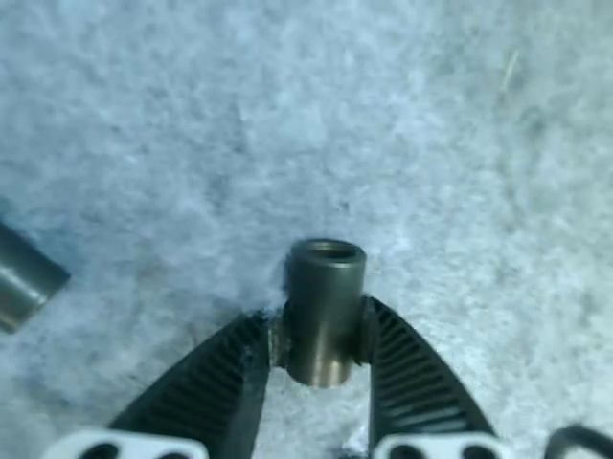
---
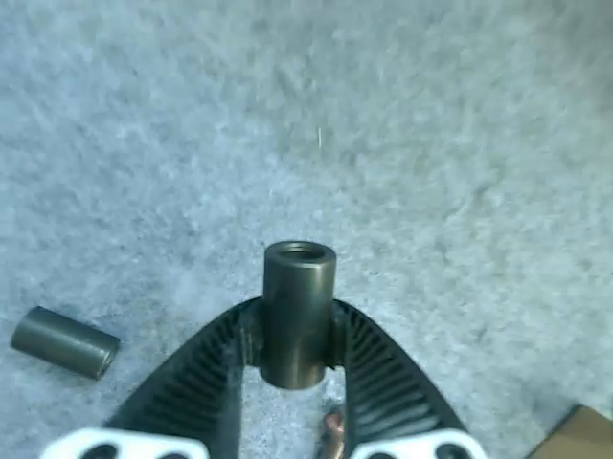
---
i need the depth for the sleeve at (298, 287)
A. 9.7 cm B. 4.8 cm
A

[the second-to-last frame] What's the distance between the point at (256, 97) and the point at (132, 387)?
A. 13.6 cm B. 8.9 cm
B

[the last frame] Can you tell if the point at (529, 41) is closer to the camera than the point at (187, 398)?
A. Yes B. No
B

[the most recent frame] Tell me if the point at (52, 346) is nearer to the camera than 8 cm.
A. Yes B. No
B

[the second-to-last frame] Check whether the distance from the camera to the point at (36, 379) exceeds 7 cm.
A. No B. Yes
B

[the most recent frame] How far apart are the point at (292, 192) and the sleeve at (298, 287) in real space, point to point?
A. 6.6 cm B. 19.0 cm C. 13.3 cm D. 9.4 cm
D

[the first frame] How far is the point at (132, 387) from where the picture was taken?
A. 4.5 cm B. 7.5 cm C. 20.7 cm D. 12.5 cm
D

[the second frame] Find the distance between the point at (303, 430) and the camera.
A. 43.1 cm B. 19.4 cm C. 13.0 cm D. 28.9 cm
B

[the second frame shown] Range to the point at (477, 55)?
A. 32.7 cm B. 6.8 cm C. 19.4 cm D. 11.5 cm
C

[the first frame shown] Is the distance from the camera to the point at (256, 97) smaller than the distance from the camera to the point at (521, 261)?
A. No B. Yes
B

